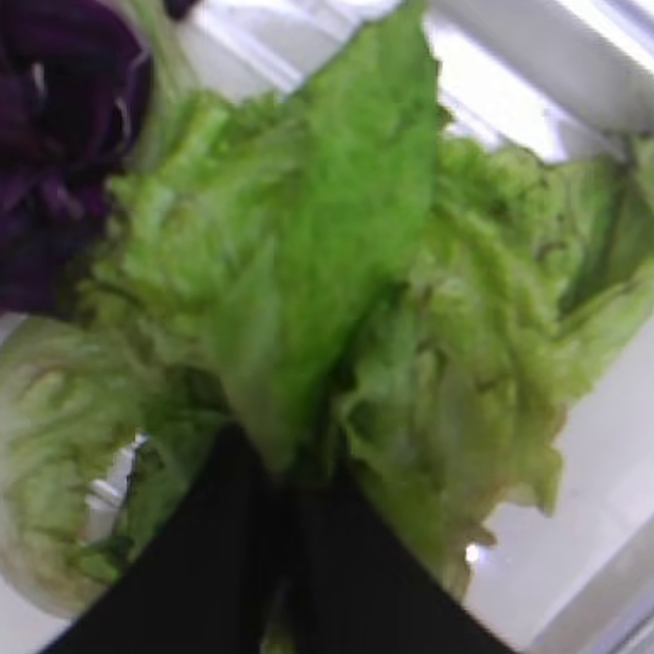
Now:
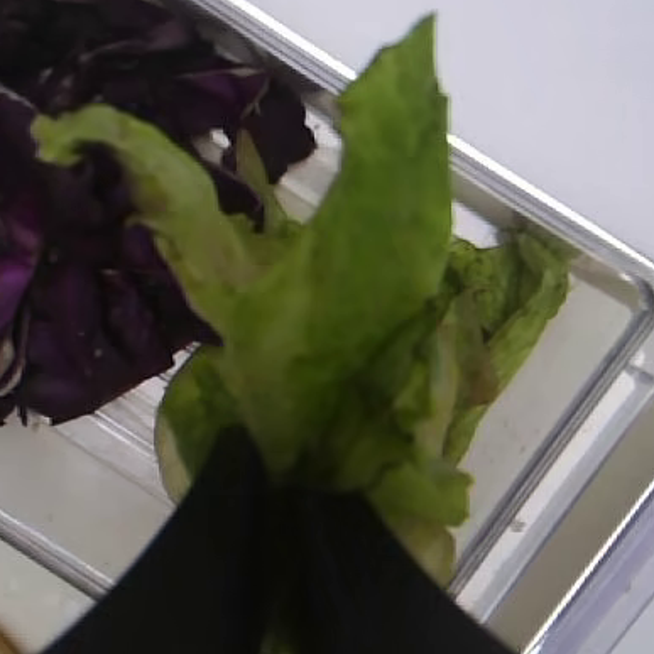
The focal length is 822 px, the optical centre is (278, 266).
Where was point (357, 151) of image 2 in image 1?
moved
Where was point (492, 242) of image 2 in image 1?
[572, 150]
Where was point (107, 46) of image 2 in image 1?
out of view
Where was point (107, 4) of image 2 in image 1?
out of view
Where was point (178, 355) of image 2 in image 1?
out of view
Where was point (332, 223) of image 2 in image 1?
moved
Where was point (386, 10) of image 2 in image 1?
out of view
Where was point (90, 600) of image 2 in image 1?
on the gripper
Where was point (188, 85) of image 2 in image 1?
out of view
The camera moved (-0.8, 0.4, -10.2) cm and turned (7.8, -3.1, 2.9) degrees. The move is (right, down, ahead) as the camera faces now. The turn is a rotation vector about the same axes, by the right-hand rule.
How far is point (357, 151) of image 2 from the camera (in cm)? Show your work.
Match in image 1: it moved, so can't triangulate
Depth: about 10.1 cm
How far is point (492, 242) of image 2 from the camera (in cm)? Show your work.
Match in image 1: (572, 150)
Lens distortion: small
Without the rotation = (572, 150) rotated by (-7.8, 3.1, -2.9) degrees = (616, 245)
Shift in x = 616 - 492 = 124 px
Pixels from centre = 616 - 278 = 338 px
Depth = (focal length * move right - pixels from centre * move ahead) / shift = (822 * (-0.8) - 338 * (-10.2)) / 124 = (-657.6 - (-3447.6)) / 124 = 2790 / 124 = 22.5 cm
